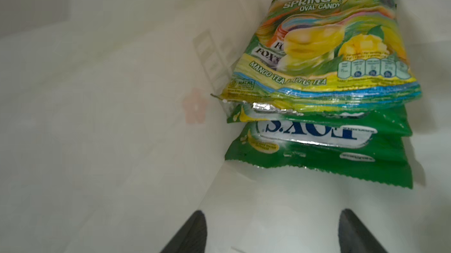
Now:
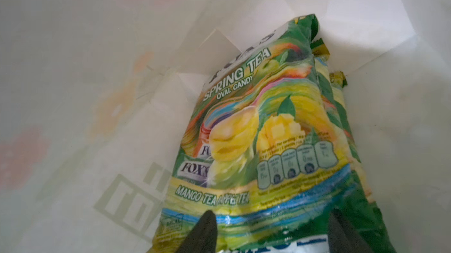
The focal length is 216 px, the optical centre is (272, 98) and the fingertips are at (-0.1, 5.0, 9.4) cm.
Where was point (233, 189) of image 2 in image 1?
[305, 77]
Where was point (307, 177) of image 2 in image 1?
[384, 79]
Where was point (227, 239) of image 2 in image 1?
[294, 105]
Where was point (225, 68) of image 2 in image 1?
out of view
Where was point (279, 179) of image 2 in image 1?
[360, 74]
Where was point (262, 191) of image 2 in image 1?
[341, 79]
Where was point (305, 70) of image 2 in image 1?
[393, 14]
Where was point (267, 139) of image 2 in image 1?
[354, 47]
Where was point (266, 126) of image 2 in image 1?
[354, 40]
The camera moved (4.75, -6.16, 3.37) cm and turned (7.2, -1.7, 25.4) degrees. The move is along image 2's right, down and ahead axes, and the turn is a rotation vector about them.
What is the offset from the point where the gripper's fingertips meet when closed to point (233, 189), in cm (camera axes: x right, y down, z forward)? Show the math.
Match in image 1: (305, 77)
Lens distortion: small
Corrected for the turn = (305, 77) rotated by (-7.2, 1.7, -25.4) degrees = (305, 90)
Disparity in y = 90 − 189 = -99 px
Pixels from centre = 90 − 98 = -8 px
Depth = (focal length × move down − pixels from centre × move ahead) / disparity = (216 × (-6.16) − (-8) × 3.37) / (-99) = (-1330.56 − (-26.96)) / (-99) = -1303.6 / (-99) = 13.2 cm
Right of the camera ≈ -2.4 cm
Down from the camera ≈ 5.2 cm
Offset = (right, down, depth) − fingertips = (-2.4, 5.2, 13.2) − (-0.1, 5.0, 9.4) = (-2.3, 0.2, 3.8) cm
Would the fingertips close on that exact spot? no
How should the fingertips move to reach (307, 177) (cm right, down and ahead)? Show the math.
Match in image 1: (384, 79)
Lens distortion: small
Corrected for the turn = (384, 79) rotated by (-7.2, 1.7, -25.4) degrees = (377, 58)
Disparity in y = 58 − 177 = -119 px
Pixels from centre = 58 − 98 = -40 px
Depth = (focal length × move down − pixels from centre × move ahead) / disparity = (216 × (-6.16) − (-40) × 3.37) / (-119) = (-1330.56 − (-134.8)) / (-119) = -1195.76 / (-119) = 10.0 cm
Right of the camera ≈ 1.7 cm
Down from the camera ≈ 3.5 cm
Offset = (right, down, depth) − fingertips = (1.7, 3.5, 10.0) − (-0.1, 5.0, 9.4) = (1.8, -1.5, 0.6) cm
Would the fingertips close on that exact spot? maybe
